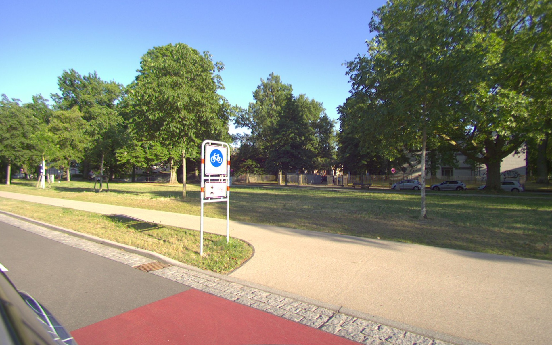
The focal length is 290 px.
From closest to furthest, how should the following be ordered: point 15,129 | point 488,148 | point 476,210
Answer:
point 476,210 → point 488,148 → point 15,129

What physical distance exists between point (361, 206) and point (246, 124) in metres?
42.1

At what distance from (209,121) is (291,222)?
613cm

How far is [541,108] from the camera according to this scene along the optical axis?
58.2 ft

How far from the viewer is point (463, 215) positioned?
11.3m

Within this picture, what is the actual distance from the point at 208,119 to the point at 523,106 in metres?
16.1

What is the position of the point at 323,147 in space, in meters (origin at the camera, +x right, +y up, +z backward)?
(10.68, 4.88, -59.93)

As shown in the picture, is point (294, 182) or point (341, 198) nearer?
point (341, 198)

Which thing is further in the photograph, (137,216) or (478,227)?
(137,216)

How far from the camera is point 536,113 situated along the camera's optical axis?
16.8 meters

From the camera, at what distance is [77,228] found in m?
9.25

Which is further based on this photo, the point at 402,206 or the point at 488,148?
the point at 488,148

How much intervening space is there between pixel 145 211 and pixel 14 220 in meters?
4.57

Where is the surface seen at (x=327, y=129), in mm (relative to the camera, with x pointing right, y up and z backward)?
(11431, 8363, -58253)

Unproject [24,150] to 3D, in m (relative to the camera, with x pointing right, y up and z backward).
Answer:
(-28.03, 2.27, -32.55)

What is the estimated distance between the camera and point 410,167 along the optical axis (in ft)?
163

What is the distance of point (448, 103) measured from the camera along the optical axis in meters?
7.61

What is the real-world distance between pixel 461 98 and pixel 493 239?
12.4 ft

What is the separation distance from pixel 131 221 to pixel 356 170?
2497cm

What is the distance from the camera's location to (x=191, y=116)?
13.3 m

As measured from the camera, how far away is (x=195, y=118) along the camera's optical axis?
43.4 feet

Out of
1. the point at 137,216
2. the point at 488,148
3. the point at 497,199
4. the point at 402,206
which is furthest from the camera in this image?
the point at 488,148

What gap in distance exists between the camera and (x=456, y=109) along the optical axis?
8.40 m
